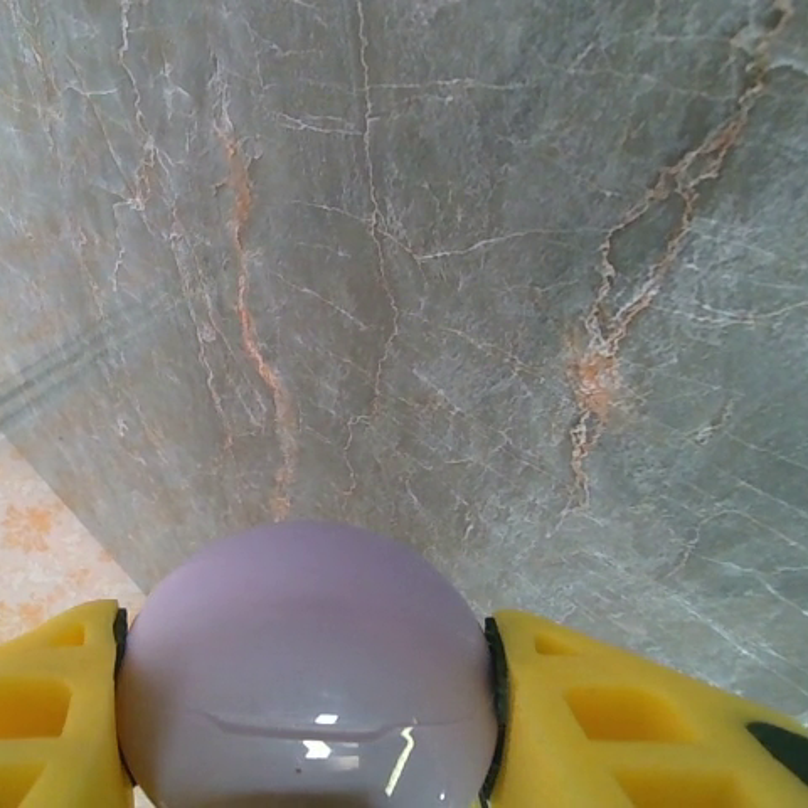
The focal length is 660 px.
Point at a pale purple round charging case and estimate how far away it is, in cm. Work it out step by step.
Position in the image: (307, 665)
Edges: (123, 664), (489, 664)
Size in pixels = 489 - 123 = 366 px
Real size ≈ 4.2 cm
Depth = focal length * real size / size in pixels = 660 * 4.2 / 366 = 7.6 cm
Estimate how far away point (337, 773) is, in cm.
6.9
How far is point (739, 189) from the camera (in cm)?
9.4
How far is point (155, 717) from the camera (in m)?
0.06
